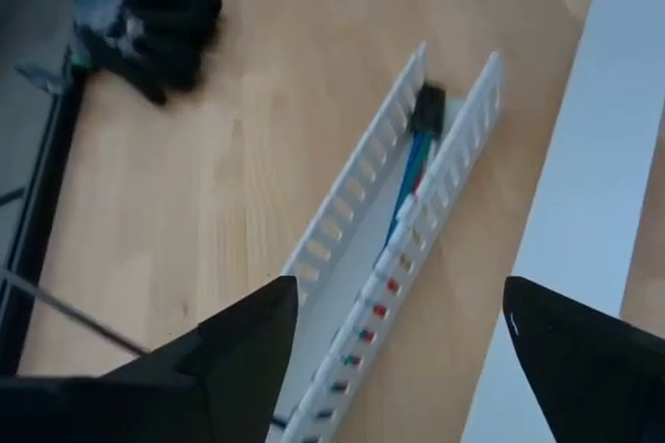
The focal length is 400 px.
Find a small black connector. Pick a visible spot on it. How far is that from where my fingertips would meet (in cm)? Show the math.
Where the fingertips would meet: pixel (408, 295), depth ≈ 11.0 cm
Small black connector: pixel (426, 122), depth ≈ 26.5 cm
Forward = object depth - fingertip depth = 26.5 - 11.0 = 15.5 cm
Right of the fingertips ≈ 2.7 cm
Down from the fingertips ≈ -8.8 cm
Distance = √(forward² + right² + down²) = √(15.5² + 2.7² + (-8.8)²) = 18.0 cm
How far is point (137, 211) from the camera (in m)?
0.342
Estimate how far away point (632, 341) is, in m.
0.069
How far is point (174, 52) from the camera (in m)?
0.379
